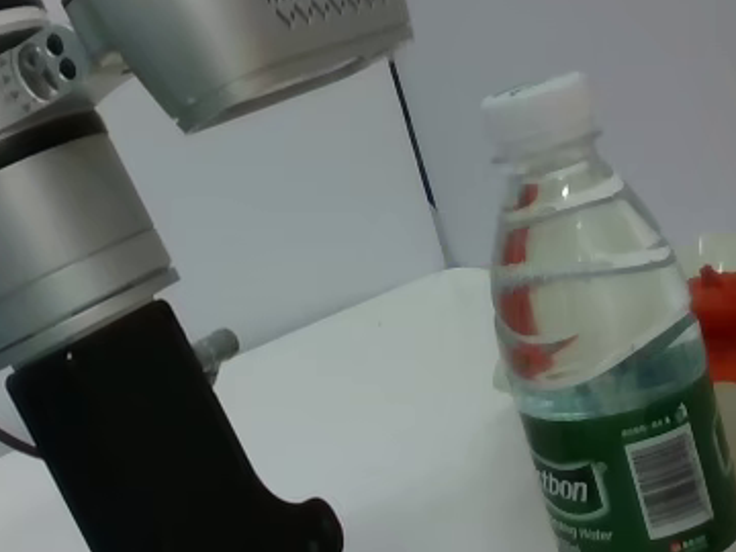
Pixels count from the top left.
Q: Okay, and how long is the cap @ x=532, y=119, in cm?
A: 3.0 cm
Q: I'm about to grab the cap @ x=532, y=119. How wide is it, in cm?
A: 1.9 cm
